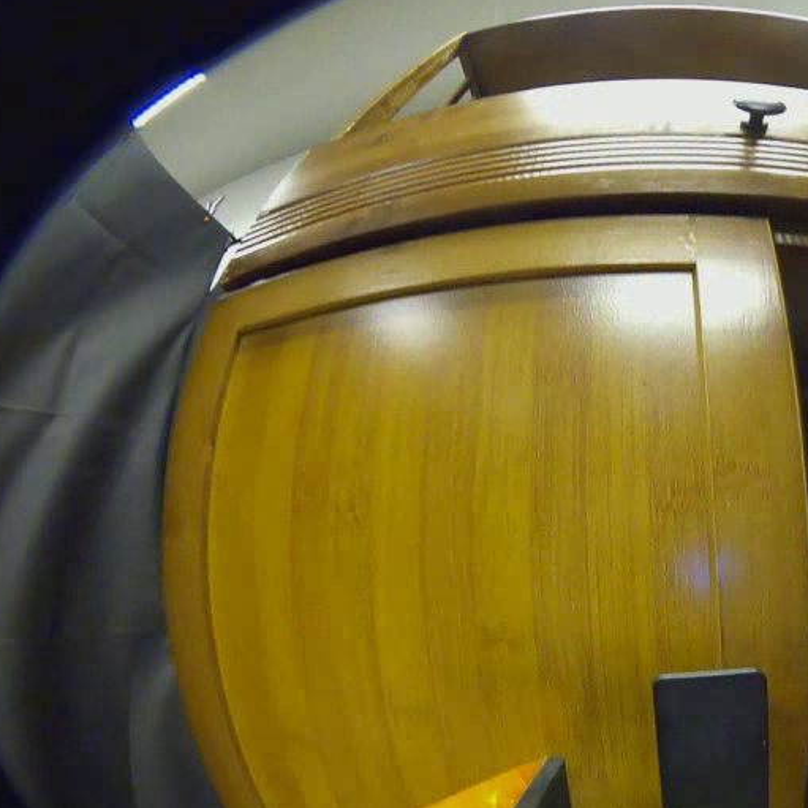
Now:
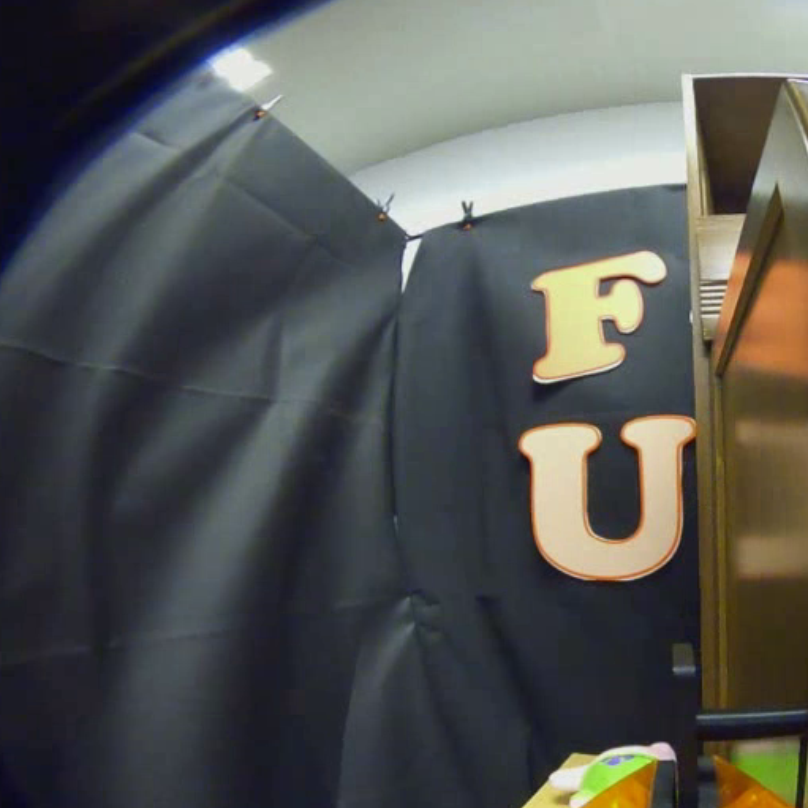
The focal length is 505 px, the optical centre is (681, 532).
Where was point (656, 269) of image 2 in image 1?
hidden
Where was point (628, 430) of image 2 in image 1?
hidden
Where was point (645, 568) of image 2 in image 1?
hidden
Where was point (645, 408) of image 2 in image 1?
hidden
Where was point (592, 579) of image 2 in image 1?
hidden
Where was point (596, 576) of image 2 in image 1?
hidden
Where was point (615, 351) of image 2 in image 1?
hidden
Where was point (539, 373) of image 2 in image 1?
hidden
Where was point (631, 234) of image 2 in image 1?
hidden
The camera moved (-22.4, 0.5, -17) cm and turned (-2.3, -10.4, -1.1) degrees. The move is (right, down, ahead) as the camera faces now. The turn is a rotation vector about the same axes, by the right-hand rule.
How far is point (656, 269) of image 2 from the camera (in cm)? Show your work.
Same point in image 1: hidden, so can't triangulate
Depth by eye ≈ 86.8 cm
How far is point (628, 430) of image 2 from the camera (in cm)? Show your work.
Same point in image 1: hidden, so can't triangulate
Depth by eye ≈ 86.1 cm
